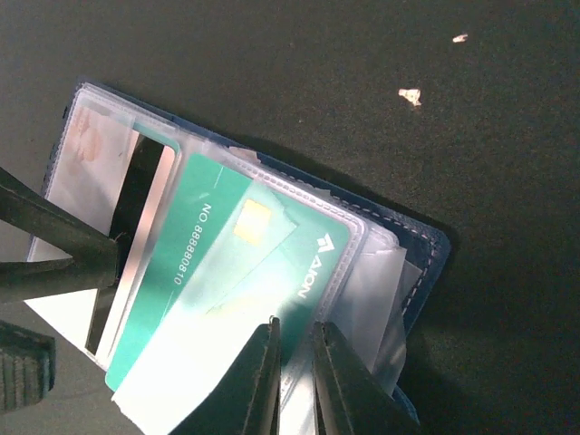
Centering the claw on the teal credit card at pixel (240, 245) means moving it 1.6 centimeters to the left and 2.1 centimeters up.
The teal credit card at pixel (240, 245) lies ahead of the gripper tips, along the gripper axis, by 1.6 centimeters.
